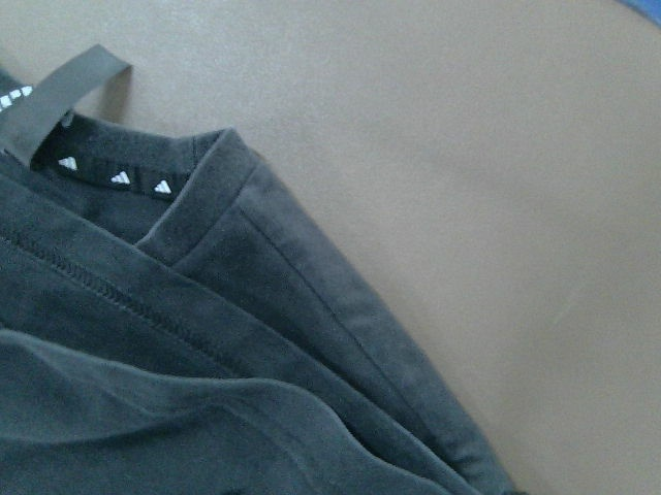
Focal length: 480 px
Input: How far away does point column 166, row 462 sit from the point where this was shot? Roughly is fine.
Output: Depth: 0.17m.
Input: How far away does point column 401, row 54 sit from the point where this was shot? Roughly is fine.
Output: Depth: 0.17m.
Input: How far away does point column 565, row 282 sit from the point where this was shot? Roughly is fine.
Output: Depth: 0.15m.
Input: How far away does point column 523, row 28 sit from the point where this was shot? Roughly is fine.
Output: Depth: 0.16m.
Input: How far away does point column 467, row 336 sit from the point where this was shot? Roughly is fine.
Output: Depth: 0.16m.
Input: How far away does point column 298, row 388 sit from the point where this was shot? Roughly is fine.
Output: Depth: 0.15m.
